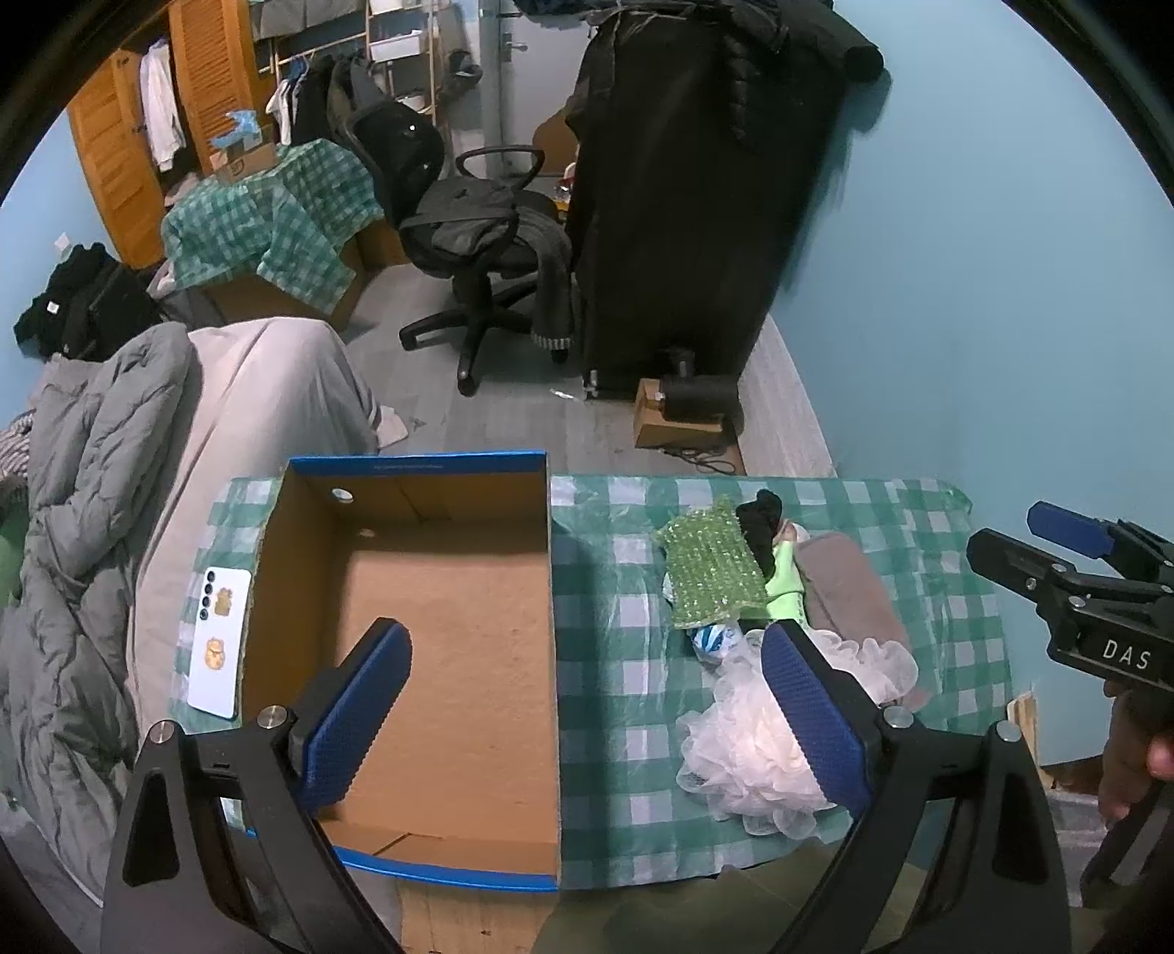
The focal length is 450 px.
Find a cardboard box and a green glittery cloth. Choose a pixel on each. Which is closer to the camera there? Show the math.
Cardboard box: pixel (438, 544), depth ≈ 40.9 cm
Green glittery cloth: pixel (715, 574), depth ≈ 34.6 cm
Compare the depths: 34.6 < 40.9
Answer: green glittery cloth
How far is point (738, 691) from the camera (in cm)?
28.1
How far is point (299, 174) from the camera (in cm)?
100.8
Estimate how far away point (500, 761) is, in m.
0.318
